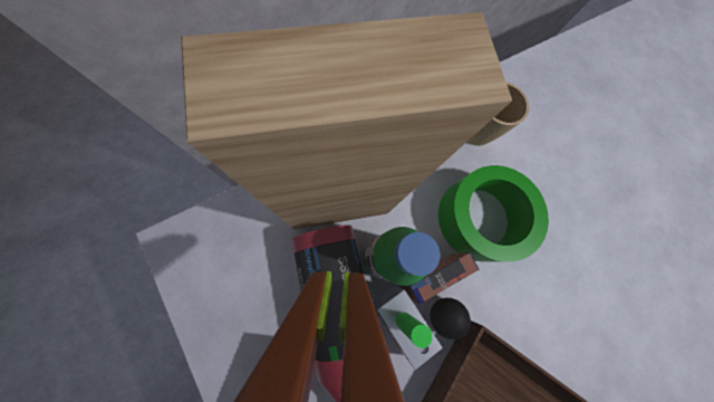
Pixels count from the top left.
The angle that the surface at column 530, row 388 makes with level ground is 0 deg.
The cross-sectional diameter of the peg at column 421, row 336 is 2cm.
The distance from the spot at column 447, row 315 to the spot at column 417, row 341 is 8cm.
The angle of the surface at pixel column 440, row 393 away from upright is 1 deg.
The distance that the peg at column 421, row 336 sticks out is 6cm.
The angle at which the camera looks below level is 76 deg.
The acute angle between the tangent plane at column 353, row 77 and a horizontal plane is 0 deg.
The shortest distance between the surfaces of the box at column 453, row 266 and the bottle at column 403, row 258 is 1cm.
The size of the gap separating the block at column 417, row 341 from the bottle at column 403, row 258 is 1cm.
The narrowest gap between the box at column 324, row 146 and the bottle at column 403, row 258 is 3cm.
